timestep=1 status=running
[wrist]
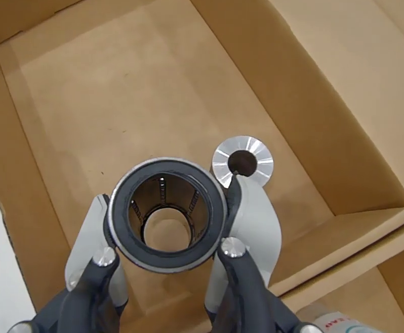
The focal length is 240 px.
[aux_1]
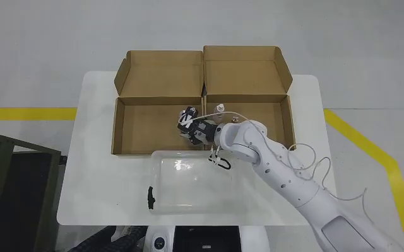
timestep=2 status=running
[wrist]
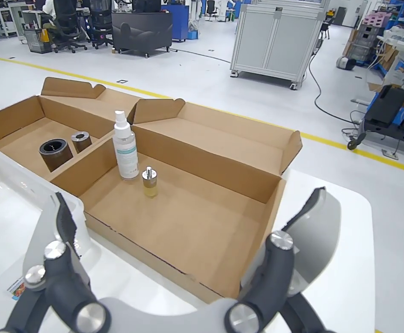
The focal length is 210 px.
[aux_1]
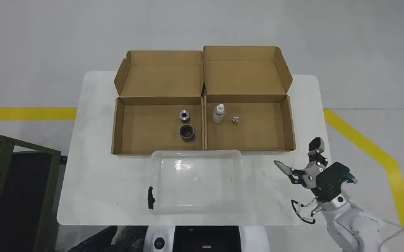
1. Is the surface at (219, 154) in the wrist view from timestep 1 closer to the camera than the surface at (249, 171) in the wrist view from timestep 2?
yep
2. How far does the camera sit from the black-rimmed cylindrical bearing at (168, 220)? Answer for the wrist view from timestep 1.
around 19.1 centimetres
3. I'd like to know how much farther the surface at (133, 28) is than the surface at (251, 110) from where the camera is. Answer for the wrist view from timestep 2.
around 113.6 centimetres
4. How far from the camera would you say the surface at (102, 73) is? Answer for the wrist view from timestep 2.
around 281.5 centimetres
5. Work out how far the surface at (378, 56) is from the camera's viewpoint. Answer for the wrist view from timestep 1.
around 20.0 centimetres
